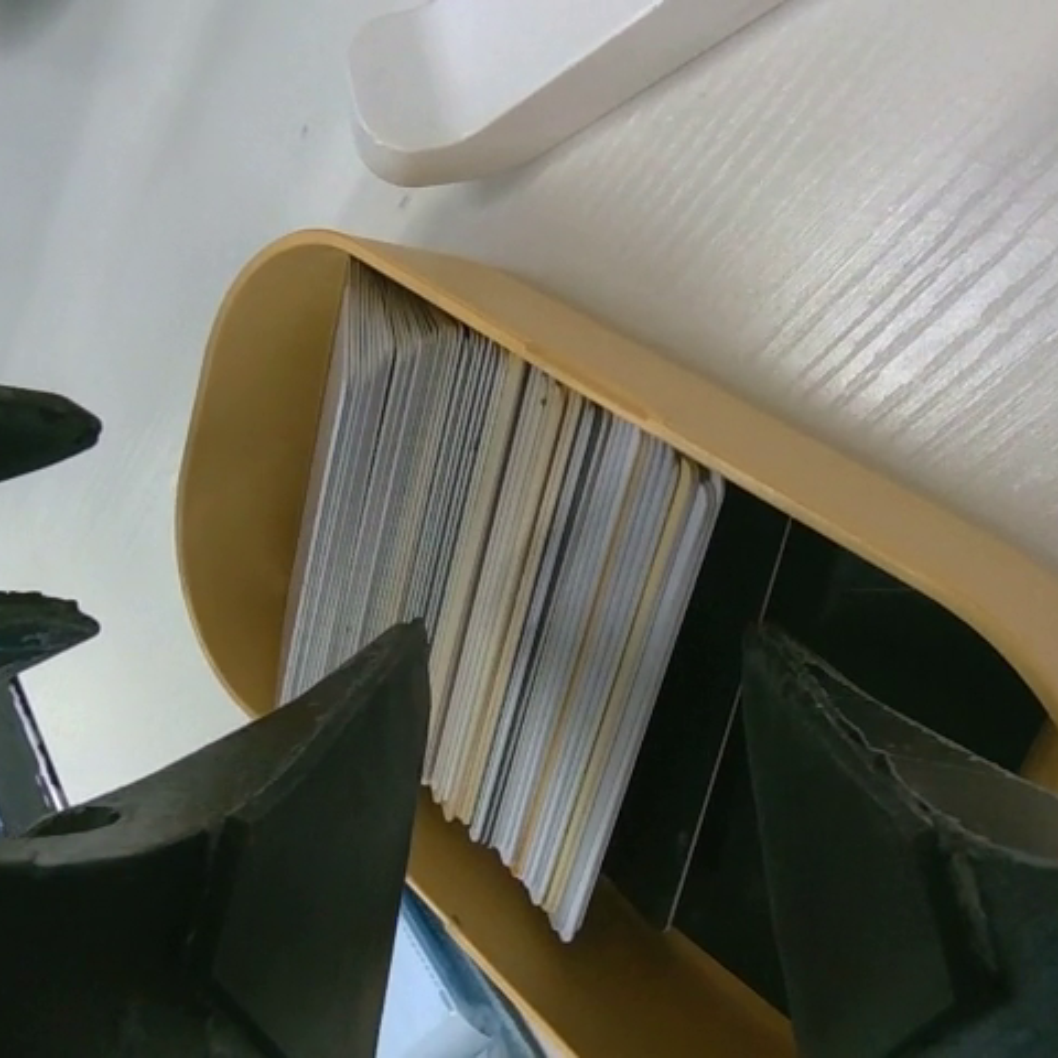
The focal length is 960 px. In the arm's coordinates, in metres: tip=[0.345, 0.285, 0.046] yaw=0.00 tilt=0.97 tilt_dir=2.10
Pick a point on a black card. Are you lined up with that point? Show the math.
Black card: at (724, 730)
Where the gripper would land if lowered straight down: (608, 632)
Error right in the image: about 0.006 m
Error up in the image: about -0.022 m
Image right, in the arm's axes = (cos(yaw), sin(yaw)) = (cos(0.00), sin(0.00)) = (1.000, 0.000)
Image up, in the arm's axes = (-sin(yaw), cos(yaw)) = (0.000, 1.000)
Move = error right * image right + error up * image up = 0.006 * (1.000, 0.000) + (-0.022) * (0.000, 1.000) = (0.006, -0.022) m
Goal = tip + move = (0.345, 0.285) + (0.006, -0.022) = (0.351, 0.263) m
Length of the move = sqrt(0.006^2 + (-0.022)^2) = 0.023 m
Lined up (within 0.02 m)? 0.023 >= 0.02, so no
